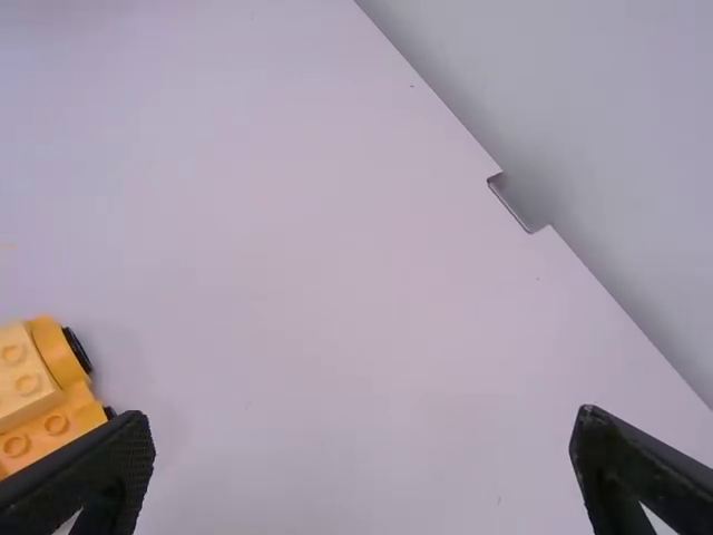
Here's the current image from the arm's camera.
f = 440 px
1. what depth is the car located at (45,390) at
The car located at (45,390) is at a depth of 192 millimeters.
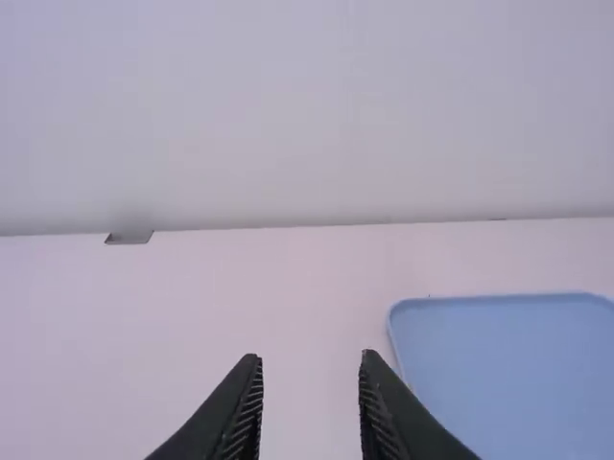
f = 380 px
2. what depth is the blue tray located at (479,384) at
The blue tray located at (479,384) is at a depth of 355 millimeters.
